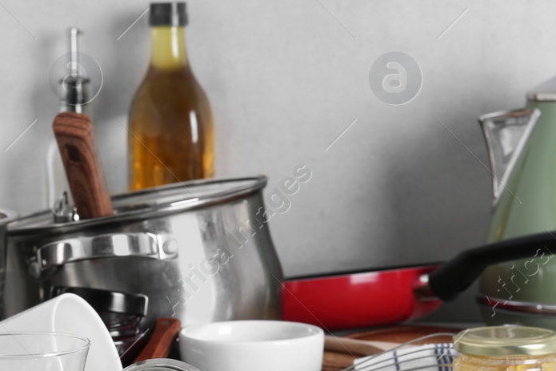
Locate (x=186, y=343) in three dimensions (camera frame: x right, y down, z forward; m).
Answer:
(-0.08, 0.13, 0.90)

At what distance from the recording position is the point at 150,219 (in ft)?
3.08

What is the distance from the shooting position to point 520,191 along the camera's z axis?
43.5 inches

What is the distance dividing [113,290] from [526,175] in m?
0.43

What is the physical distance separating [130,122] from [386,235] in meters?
0.33

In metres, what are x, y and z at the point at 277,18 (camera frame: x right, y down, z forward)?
(0.00, -0.20, 1.31)

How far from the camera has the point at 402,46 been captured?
1.29m

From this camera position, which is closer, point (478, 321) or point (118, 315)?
point (118, 315)

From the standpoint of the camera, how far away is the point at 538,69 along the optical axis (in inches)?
50.2

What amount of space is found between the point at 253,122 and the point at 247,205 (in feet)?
1.07

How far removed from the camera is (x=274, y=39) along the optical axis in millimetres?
1314

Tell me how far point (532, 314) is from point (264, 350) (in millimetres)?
343

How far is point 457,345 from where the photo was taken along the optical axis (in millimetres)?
803

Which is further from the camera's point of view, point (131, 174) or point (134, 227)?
point (131, 174)

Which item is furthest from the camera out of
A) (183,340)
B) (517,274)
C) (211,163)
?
(211,163)

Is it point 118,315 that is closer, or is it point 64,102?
point 118,315

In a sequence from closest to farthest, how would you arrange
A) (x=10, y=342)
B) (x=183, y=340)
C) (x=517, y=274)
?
(x=10, y=342)
(x=183, y=340)
(x=517, y=274)

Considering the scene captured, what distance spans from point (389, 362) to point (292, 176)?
472 mm

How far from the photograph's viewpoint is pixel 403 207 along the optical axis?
1.31 metres

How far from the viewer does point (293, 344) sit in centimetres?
88

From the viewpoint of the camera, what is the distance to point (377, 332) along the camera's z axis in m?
1.16

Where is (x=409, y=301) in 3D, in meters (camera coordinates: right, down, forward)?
(0.14, 0.12, 1.13)

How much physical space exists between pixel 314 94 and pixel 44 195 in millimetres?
361
